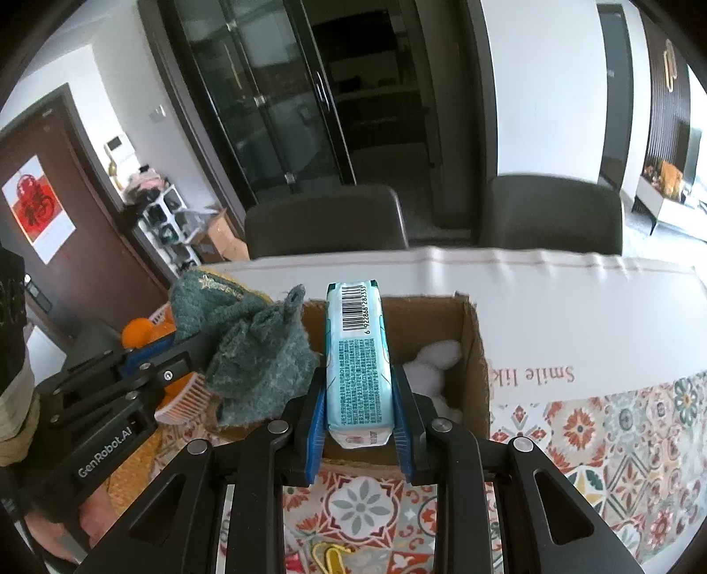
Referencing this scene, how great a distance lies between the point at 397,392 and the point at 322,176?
4.942ft

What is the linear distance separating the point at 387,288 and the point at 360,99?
2893 millimetres

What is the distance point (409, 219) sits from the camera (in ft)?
5.923

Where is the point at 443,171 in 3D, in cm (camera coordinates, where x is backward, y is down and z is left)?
(-135.2, -74.8, -48.6)

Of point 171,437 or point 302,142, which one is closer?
point 171,437

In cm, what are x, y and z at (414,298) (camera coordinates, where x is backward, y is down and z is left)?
(-24.5, -0.5, -5.2)

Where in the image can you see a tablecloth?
(618,433)

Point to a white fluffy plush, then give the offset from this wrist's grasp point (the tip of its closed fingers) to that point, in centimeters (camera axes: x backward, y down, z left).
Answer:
[435,364], offset (-14.1, 2.7, -8.0)

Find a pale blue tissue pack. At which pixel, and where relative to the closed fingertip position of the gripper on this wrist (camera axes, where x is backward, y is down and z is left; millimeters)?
(358, 362), offset (25, -14, 1)

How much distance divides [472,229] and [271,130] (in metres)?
1.329

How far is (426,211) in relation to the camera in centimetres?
182.3

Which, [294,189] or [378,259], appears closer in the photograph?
[378,259]

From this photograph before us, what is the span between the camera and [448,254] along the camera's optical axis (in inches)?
19.12

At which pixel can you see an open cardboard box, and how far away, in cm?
(477, 353), 20.1 cm

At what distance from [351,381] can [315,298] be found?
0.402 m

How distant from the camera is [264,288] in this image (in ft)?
1.792

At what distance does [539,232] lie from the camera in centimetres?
45.6

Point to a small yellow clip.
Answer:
(329, 554)

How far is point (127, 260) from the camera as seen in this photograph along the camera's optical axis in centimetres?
143.5

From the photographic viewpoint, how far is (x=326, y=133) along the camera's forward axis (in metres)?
1.174

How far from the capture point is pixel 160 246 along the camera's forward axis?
5.111 ft

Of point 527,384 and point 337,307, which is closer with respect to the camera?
point 337,307
